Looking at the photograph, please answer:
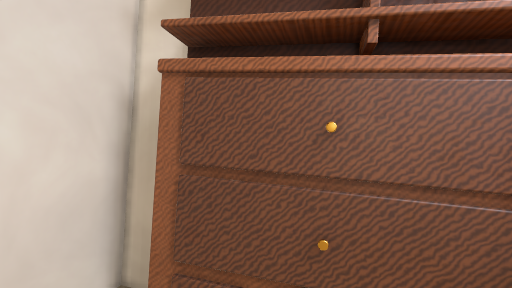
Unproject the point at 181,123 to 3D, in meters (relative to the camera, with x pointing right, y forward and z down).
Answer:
(-0.257, 0.893, -0.071)

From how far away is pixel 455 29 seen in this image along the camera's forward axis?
78.3 cm

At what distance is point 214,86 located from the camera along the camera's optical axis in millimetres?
845

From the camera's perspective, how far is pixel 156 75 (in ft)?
3.918

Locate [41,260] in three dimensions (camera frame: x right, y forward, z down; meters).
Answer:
(-0.715, 0.863, 0.388)

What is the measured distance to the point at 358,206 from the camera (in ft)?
2.404

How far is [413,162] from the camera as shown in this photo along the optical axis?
70.0 centimetres

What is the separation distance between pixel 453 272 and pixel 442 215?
0.487 ft

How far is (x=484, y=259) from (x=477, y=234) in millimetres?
64

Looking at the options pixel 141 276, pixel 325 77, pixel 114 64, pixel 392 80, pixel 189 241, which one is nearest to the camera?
pixel 392 80

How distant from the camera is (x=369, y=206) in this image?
0.726 m

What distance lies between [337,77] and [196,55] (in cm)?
61.0

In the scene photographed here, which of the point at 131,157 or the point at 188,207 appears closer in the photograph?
the point at 188,207

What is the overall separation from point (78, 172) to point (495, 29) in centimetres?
146.2

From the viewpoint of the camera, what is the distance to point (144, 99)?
1209mm

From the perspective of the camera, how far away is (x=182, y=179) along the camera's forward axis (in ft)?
2.852

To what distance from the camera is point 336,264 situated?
746 millimetres

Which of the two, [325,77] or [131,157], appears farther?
[131,157]

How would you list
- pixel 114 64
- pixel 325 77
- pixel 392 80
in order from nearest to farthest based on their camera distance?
pixel 392 80, pixel 325 77, pixel 114 64

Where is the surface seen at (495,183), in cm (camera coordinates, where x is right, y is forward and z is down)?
(60.5, 65.4, 10.0)

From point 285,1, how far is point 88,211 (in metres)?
1.128

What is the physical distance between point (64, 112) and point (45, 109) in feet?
0.211

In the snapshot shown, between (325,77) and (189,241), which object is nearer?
(325,77)
